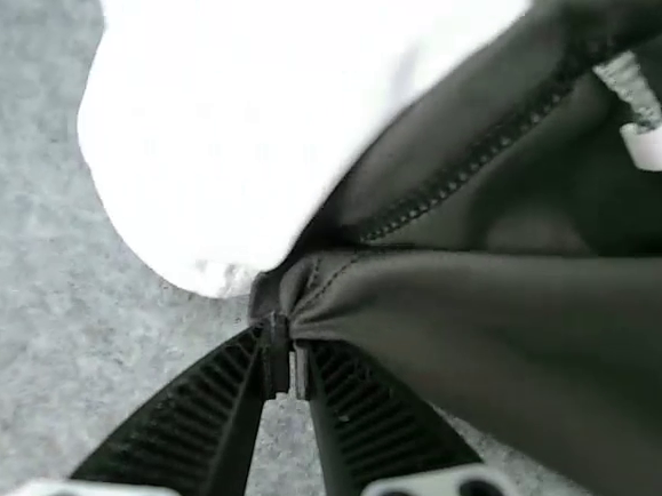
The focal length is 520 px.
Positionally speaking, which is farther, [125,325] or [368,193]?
[125,325]

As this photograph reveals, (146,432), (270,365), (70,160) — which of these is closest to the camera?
(146,432)

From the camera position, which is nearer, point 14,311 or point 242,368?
point 242,368

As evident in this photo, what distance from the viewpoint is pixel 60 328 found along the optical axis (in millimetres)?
169

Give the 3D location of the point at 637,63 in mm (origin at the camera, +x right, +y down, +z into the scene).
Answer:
(68, -41, 119)

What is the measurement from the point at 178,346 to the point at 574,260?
11.8 cm

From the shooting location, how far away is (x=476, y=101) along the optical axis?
0.123m

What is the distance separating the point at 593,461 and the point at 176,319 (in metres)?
0.127

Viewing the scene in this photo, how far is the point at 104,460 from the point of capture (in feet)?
0.269

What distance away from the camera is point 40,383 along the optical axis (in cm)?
17.5

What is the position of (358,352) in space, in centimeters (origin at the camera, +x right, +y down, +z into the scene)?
(0.6, 2.3, 11.7)

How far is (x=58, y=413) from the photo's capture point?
0.578 feet

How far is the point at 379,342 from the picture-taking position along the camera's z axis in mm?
140

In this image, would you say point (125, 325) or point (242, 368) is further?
point (125, 325)

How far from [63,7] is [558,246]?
0.507 ft

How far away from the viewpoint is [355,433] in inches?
3.58

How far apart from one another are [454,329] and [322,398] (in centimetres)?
5.2

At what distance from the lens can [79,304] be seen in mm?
166

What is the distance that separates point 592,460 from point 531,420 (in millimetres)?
20

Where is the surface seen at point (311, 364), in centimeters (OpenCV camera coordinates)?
(-0.4, 2.6, 11.4)

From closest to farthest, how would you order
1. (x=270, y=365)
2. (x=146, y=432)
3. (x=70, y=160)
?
(x=146, y=432), (x=270, y=365), (x=70, y=160)

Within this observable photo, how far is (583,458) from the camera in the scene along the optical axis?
0.479 ft
